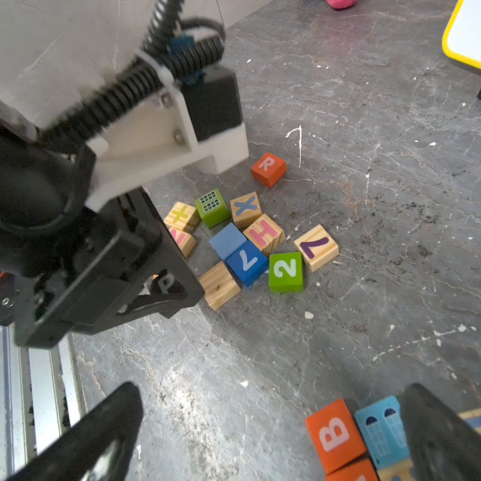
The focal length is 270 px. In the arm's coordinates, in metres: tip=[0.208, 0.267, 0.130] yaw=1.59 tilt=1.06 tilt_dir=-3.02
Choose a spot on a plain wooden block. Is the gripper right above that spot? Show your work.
Plain wooden block: at (221, 287)
Spot straight below the gripper: (308, 414)
Offset right in the picture ≈ -0.070 m
Offset up in the picture ≈ 0.089 m
Picture right, in the arm's axes = (cos(yaw), sin(yaw)) = (cos(1.59), sin(1.59)) = (-0.019, 1.000)
Picture up, in the arm's axes = (-sin(yaw), cos(yaw)) = (-1.000, -0.019)
Move = offset right * picture right + offset up * picture up = -0.070 * (-0.019, 1.000) + 0.089 * (-1.000, -0.019) = (-0.088, -0.072) m
Target = tip + move = (0.208, 0.267) + (-0.088, -0.072) = (0.120, 0.195) m
Length of the move = sqrt((-0.088)^2 + (-0.072)^2) = 0.114 m
Lined up (within 0.02 m)? 0.114 >= 0.02, so no
